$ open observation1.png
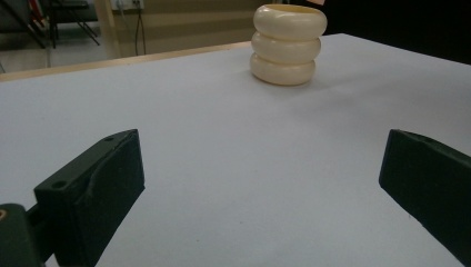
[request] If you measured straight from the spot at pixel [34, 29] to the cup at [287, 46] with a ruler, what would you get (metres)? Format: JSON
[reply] {"answer_m": 3.685}
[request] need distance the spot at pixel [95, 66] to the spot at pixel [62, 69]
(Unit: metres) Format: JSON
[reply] {"answer_m": 0.052}
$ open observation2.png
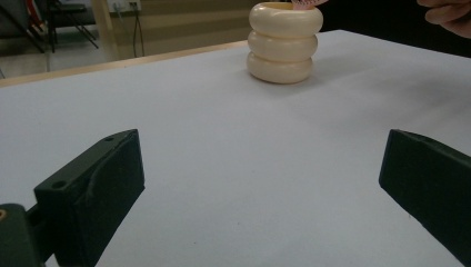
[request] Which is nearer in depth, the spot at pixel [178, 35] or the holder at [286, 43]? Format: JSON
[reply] {"answer": "holder at [286, 43]"}
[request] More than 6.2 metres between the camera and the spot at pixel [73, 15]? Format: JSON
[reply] {"answer": false}
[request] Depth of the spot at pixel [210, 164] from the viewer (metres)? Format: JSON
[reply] {"answer_m": 0.211}
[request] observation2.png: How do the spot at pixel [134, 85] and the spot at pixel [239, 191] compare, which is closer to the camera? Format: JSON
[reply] {"answer": "spot at pixel [239, 191]"}
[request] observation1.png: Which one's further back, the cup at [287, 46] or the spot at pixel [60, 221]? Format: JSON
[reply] {"answer": "cup at [287, 46]"}
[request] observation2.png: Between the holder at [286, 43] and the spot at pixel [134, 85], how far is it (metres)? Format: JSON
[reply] {"answer_m": 0.218}
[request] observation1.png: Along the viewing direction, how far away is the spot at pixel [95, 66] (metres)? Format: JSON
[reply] {"answer_m": 0.423}
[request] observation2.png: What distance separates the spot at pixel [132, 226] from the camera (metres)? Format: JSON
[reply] {"answer_m": 0.160}
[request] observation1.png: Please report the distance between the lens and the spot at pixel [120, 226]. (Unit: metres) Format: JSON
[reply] {"answer_m": 0.158}
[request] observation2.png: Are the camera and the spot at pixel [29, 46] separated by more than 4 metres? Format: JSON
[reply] {"answer": false}
